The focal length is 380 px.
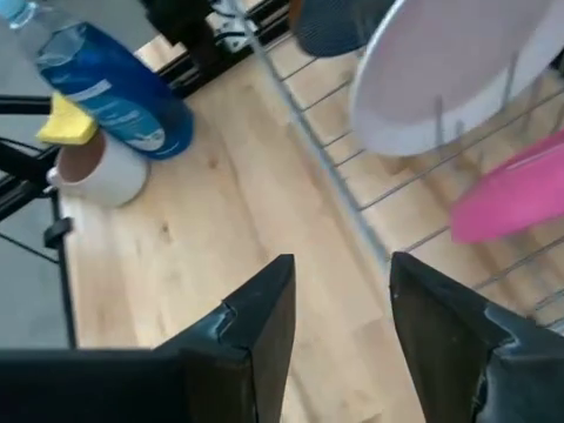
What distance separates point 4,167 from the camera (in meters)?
0.636

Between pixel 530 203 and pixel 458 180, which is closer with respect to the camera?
pixel 530 203

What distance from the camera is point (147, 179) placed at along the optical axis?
621 mm

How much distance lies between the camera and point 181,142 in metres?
0.602

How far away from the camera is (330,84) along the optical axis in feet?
1.798

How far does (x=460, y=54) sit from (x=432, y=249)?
0.670 feet

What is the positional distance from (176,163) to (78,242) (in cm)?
20.6

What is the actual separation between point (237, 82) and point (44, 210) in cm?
42.2

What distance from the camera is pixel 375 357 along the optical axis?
1.306ft

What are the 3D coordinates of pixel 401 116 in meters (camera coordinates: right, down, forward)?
(0.113, -0.089, 0.349)

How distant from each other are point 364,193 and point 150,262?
32.0 centimetres

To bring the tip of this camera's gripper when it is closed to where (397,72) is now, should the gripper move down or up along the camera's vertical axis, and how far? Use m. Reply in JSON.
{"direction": "up", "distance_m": 0.129}

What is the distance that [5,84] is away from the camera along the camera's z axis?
7.792 feet

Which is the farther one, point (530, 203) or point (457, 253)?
point (457, 253)

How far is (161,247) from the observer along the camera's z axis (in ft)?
1.848

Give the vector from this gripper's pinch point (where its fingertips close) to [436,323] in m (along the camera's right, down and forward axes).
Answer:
(0.013, 0.005, -0.033)

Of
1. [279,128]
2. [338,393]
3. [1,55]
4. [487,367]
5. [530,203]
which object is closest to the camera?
[487,367]

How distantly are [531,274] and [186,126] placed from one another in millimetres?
502

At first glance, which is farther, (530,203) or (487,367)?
(530,203)

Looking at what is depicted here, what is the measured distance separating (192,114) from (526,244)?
0.510 metres

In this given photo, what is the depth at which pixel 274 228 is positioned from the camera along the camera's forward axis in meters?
0.501

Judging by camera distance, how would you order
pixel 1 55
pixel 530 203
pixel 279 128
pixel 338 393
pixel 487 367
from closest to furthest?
pixel 487 367 < pixel 530 203 < pixel 338 393 < pixel 279 128 < pixel 1 55

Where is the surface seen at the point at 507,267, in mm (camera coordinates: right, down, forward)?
(234, 58, 377)

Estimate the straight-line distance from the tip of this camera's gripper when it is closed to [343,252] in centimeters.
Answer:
35.0

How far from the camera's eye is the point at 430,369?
0.259 ft

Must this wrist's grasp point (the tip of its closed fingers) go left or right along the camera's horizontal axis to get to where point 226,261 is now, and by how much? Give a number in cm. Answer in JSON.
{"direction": "left", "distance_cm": 9.2}

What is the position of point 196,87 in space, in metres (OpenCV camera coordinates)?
(-0.143, -0.210, 0.649)
